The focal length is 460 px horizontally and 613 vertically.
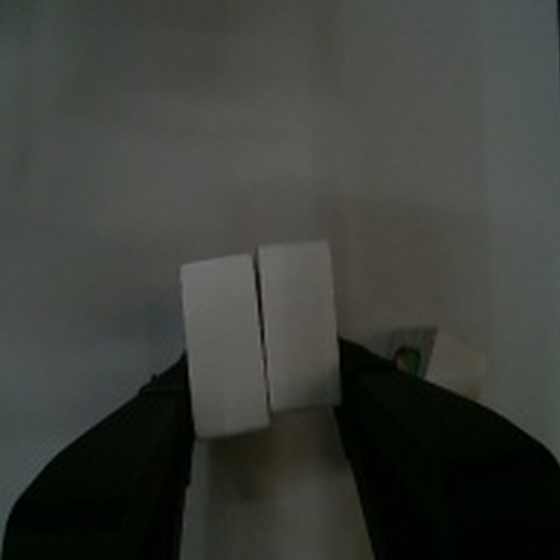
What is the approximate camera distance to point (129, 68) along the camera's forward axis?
0.159 m

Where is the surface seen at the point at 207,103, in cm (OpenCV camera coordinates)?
(-2.6, -4.7, 16.2)

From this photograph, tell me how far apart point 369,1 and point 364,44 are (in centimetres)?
1.3

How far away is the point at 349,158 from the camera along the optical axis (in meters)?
0.168

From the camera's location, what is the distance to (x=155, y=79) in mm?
160

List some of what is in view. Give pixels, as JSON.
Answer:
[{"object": "board", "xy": [56, 210]}, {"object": "white block", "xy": [300, 326]}]

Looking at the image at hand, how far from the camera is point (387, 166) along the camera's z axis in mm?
170

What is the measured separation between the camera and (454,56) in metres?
0.176

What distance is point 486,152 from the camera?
0.176 m

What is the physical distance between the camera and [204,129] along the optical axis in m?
0.161

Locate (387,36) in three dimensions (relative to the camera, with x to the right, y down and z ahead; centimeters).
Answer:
(4.0, -6.8, 17.2)

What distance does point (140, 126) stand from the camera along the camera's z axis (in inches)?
6.25

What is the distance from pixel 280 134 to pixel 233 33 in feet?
0.105

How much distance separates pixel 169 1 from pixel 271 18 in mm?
37
